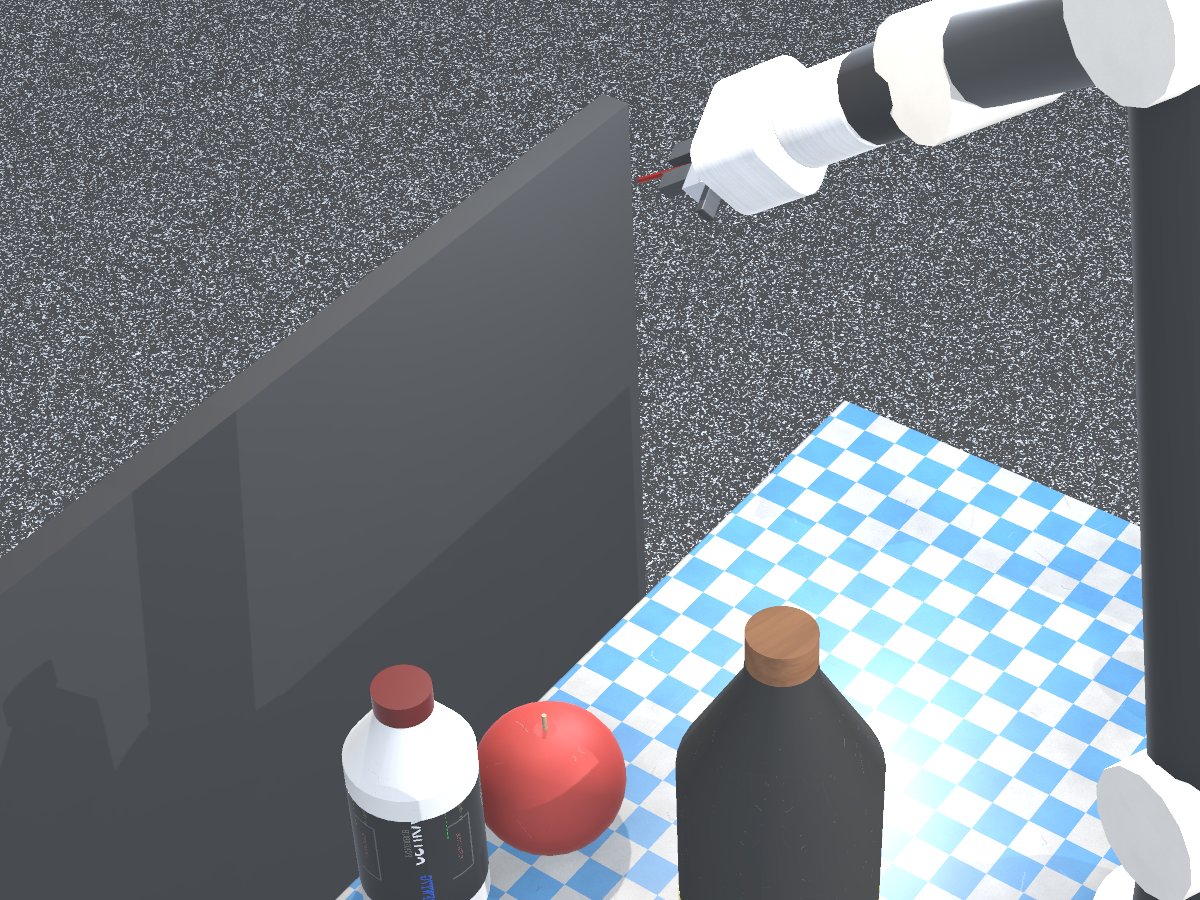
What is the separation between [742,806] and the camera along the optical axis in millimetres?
1041

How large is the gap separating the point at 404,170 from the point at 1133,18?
8.121ft

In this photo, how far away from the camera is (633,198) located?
10.898 feet

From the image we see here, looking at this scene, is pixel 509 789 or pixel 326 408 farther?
pixel 326 408

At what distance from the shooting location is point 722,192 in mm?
1409

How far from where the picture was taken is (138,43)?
11.984 feet

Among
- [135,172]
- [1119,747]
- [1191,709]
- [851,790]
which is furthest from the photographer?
[135,172]

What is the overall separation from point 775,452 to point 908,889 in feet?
5.367

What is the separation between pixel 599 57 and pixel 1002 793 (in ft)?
7.692

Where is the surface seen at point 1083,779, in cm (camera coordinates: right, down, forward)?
(25.8, 17.6, 136.7)

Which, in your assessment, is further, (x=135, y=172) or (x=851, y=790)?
(x=135, y=172)

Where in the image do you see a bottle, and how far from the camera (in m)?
(415,795), 1.237 m

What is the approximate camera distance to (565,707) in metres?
1.326

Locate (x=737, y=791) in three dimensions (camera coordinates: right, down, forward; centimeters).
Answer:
(5.6, 13.9, 104.1)

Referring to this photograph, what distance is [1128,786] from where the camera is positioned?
1.178 metres

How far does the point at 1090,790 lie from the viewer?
4.465ft

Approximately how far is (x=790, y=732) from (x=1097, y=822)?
14.72 inches

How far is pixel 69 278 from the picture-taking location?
323.7cm
